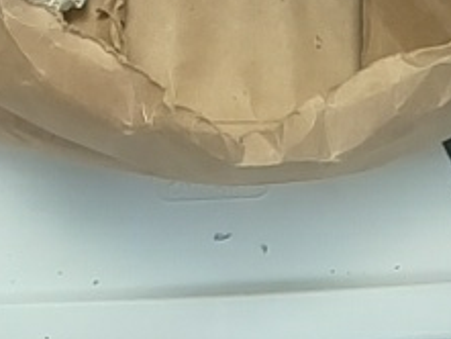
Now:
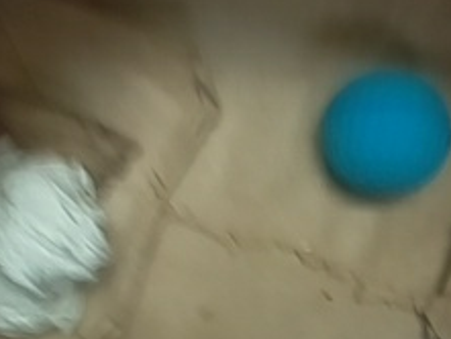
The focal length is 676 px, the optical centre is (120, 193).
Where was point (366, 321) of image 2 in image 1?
out of view
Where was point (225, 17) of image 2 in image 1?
out of view
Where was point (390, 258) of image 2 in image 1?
out of view
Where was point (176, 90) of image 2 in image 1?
out of view
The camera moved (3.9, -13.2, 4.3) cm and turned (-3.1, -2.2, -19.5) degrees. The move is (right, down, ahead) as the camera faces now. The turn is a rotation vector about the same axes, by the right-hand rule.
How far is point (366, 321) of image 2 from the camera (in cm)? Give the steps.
Same point in image 1: out of view, so can't triangulate
Estimated depth ~ 23.6 cm
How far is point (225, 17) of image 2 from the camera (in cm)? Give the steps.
Same point in image 1: out of view, so can't triangulate
Estimated depth ~ 23.7 cm
